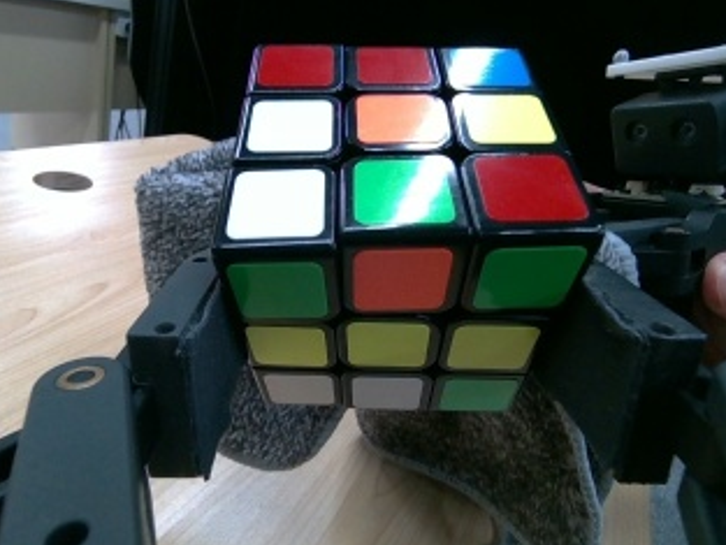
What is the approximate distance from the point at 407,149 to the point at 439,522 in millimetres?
209

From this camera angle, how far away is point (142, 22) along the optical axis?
1.455 metres

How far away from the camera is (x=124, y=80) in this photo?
1743 millimetres

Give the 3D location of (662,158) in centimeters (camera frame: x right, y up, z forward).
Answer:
(11.3, 4.3, 19.5)

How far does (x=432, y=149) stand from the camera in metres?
0.089

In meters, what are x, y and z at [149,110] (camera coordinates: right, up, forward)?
(-0.643, 0.489, 1.479)

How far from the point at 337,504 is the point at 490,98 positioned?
198 millimetres

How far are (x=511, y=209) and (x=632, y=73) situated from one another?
0.546ft

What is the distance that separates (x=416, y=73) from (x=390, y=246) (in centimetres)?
4.3

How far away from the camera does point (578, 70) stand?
106.8 cm

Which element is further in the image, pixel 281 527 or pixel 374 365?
pixel 281 527

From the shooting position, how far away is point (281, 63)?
108mm

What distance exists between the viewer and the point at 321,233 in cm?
7.9

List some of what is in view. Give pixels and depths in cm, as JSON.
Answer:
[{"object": "cloth", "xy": [182, 216], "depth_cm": 15.9}, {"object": "scrambled puzzle cube", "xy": [397, 216], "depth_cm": 8.1}]

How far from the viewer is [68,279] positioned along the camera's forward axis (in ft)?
1.053

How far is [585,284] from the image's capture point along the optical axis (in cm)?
8.6

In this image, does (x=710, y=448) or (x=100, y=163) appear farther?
(x=100, y=163)

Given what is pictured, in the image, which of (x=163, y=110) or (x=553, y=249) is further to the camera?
(x=163, y=110)
